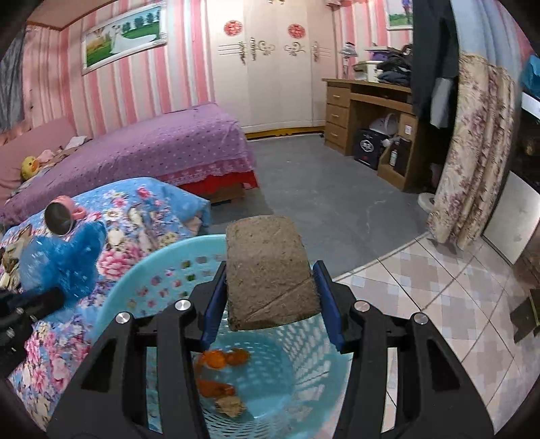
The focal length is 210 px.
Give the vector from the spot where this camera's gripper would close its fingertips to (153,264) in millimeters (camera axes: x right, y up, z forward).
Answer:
(-142, -24, 92)

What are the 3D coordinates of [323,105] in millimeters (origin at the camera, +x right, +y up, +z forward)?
(700, 1416, 2382)

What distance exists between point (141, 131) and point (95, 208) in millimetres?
1184

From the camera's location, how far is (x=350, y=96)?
1513mm

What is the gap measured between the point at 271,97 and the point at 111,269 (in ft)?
8.00

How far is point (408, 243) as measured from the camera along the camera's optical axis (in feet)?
2.89

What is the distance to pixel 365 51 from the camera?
1456 millimetres

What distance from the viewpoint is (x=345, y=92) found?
1.55 meters

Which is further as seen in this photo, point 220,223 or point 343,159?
point 343,159

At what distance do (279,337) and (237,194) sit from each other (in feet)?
3.17

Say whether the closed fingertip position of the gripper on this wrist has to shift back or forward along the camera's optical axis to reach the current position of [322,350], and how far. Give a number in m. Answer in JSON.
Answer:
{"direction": "forward", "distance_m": 0.036}

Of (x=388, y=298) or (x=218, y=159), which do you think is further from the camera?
(x=218, y=159)

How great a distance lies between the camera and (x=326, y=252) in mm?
902

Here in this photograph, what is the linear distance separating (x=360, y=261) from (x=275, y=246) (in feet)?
2.80

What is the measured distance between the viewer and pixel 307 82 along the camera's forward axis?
2162 mm

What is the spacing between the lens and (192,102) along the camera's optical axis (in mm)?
2420

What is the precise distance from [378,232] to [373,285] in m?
0.34

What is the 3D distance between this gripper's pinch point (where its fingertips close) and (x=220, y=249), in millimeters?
137

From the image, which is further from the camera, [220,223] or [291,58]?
[291,58]

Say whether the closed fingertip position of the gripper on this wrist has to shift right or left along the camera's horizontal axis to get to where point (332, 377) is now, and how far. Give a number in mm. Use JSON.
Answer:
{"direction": "right", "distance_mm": 47}

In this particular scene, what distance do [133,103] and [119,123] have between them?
1.110 feet

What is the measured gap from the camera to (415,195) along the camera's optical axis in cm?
123.8

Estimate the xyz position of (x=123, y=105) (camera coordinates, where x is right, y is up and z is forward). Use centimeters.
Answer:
(-201.3, 150.2, 204.5)

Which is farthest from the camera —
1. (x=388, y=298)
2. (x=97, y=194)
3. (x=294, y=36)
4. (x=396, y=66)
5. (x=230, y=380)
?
(x=294, y=36)

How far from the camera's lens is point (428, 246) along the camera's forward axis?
0.84m

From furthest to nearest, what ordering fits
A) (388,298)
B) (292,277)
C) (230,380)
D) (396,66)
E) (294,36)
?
(294,36) > (396,66) > (388,298) > (230,380) > (292,277)

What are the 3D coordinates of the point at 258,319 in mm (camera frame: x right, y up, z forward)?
(-5, -46, 83)
